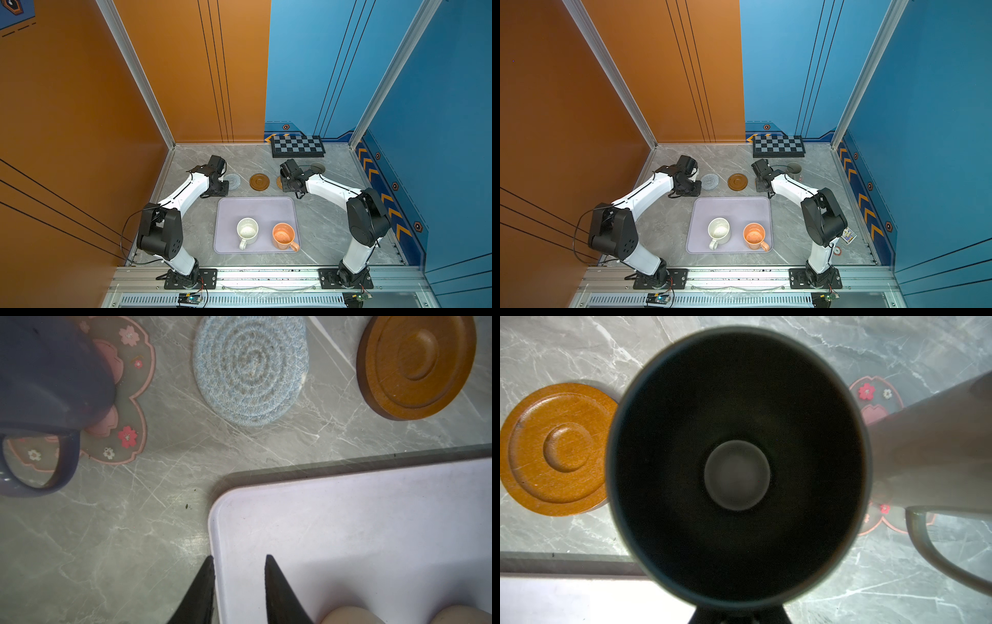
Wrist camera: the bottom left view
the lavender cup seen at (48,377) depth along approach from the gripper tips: 41 mm
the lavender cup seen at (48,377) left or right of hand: Left
